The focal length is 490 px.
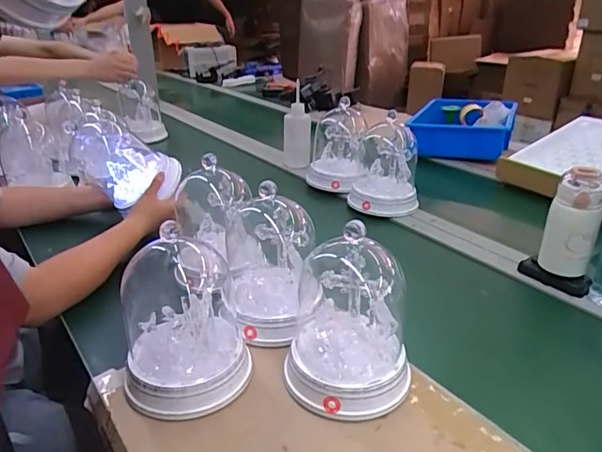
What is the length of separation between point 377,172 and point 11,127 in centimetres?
86.6

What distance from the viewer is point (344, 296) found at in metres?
0.60

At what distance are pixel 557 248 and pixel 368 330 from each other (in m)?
0.37

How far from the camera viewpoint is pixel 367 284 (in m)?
0.59

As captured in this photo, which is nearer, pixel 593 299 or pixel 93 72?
pixel 593 299

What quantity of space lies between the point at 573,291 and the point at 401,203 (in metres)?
0.38

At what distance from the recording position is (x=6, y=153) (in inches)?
47.34

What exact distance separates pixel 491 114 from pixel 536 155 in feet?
0.86

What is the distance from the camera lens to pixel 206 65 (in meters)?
2.45

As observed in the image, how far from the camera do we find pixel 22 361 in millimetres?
876

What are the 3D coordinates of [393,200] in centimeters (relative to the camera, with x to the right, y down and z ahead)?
(19.6, -5.4, 104.2)

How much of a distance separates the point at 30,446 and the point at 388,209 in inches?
30.06

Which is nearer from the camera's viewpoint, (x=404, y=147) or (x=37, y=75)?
(x=404, y=147)

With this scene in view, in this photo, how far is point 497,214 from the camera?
126.4 centimetres

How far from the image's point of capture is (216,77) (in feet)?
8.13

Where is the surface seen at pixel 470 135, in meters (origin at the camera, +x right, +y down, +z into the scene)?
(0.456, -0.243, 1.321)

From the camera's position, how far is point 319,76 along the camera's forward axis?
6.414 ft

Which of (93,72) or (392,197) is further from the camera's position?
(93,72)

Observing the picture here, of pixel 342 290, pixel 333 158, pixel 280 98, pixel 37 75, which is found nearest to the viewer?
pixel 342 290

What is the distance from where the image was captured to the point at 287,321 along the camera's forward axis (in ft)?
2.16

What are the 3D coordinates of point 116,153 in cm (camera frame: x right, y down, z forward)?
(-34.8, -13.6, 92.5)

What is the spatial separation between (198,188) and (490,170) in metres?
0.79

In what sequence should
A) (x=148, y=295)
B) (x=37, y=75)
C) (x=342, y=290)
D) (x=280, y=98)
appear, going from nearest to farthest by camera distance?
(x=342, y=290)
(x=148, y=295)
(x=37, y=75)
(x=280, y=98)
